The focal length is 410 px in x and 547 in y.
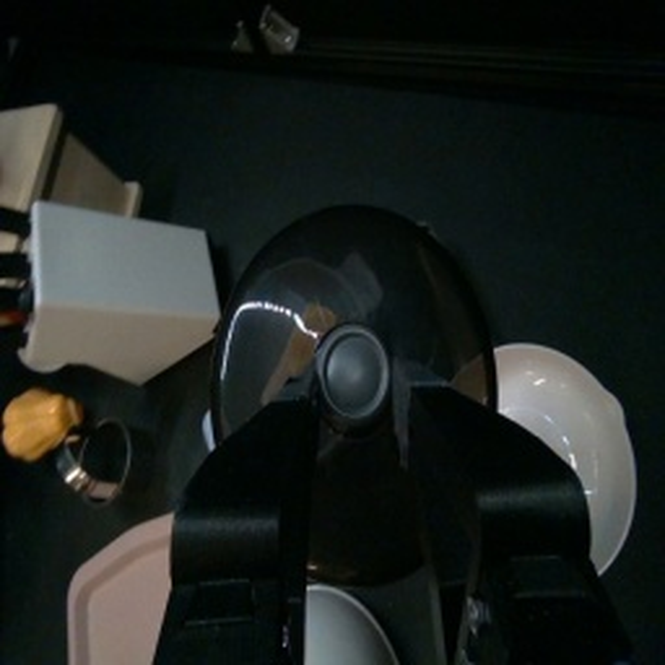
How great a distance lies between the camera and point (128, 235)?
365mm

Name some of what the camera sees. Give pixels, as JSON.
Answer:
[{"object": "dark round glass lid", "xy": [338, 326]}]

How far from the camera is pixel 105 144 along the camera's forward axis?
611mm

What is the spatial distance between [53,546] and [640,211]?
635 mm

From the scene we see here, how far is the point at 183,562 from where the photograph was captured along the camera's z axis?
7.1 cm

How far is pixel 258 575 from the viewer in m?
0.071

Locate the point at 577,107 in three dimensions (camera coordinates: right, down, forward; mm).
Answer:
(218, -150, 357)

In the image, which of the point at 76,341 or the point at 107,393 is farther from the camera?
the point at 107,393

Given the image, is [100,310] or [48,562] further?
[48,562]

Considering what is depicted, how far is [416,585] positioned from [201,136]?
1.537ft

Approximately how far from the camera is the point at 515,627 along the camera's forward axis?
0.065 metres

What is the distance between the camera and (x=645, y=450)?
0.278 metres

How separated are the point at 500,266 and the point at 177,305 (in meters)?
0.288

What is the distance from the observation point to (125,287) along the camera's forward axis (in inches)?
13.43

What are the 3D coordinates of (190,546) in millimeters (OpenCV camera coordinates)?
(-25, 28, 71)

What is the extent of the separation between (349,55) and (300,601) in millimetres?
461

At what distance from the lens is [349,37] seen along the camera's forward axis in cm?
46.5
